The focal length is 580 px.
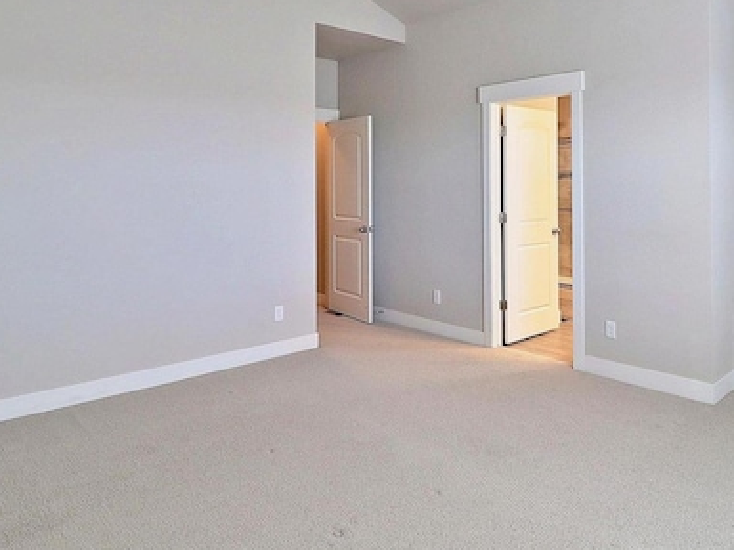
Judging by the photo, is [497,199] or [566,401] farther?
[497,199]

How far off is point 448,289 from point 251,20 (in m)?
2.70

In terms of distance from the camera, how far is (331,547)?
221 centimetres

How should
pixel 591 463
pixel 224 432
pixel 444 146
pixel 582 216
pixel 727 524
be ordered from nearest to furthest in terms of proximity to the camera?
pixel 727 524 → pixel 591 463 → pixel 224 432 → pixel 582 216 → pixel 444 146

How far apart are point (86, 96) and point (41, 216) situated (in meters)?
0.79

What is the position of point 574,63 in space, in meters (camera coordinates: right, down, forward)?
(1.47, -1.50, 3.82)

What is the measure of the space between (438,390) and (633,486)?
148cm

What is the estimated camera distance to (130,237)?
3.97 metres

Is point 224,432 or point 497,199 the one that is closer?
point 224,432

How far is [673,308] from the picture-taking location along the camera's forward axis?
3.47 meters

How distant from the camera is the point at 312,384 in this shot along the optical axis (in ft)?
13.1

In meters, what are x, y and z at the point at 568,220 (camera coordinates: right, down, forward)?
(2.41, -0.65, 6.57)

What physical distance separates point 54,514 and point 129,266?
5.79 ft

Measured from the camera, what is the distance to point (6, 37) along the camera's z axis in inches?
136

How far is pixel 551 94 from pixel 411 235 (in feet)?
6.26

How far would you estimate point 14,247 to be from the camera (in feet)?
11.8

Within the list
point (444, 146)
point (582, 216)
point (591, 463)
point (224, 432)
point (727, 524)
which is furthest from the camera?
point (444, 146)

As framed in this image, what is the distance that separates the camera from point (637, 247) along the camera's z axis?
362 centimetres

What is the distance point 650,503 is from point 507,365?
1.92 metres

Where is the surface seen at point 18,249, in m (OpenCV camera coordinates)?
(-2.00, -0.17, 3.61)

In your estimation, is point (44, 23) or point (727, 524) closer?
point (727, 524)

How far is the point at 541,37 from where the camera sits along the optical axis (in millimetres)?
4004

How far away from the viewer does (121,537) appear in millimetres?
2375
